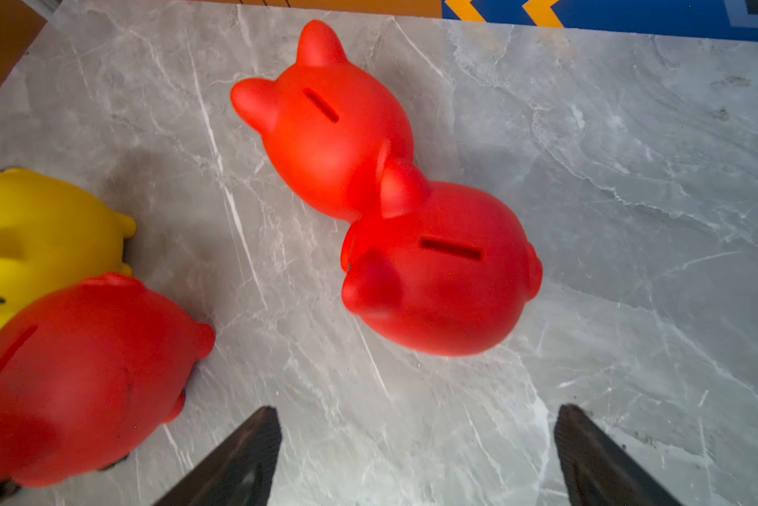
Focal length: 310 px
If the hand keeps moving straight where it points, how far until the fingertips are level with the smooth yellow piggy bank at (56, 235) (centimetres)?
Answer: Still 14.9 cm.
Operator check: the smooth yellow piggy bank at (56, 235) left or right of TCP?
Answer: Confirmed: left.
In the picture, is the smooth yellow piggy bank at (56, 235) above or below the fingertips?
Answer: In the picture, the smooth yellow piggy bank at (56, 235) is above the fingertips.
